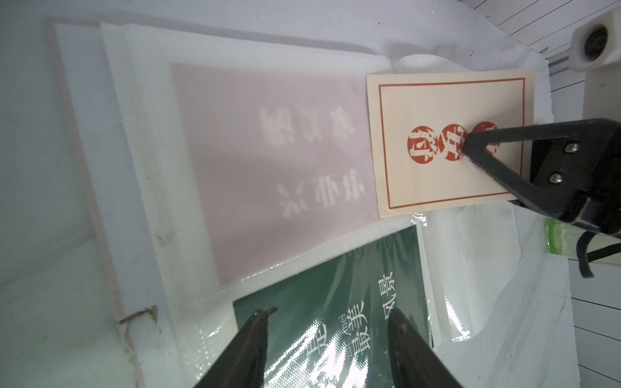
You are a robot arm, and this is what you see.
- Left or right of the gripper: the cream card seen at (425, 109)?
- Right
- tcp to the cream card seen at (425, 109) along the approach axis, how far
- 121 millimetres
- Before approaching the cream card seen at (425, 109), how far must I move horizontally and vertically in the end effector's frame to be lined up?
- Right 83 millimetres and up 66 millimetres
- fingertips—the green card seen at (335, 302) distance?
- 51 millimetres
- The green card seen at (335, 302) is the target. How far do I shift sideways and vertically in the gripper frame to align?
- Right 9 millimetres and down 35 millimetres
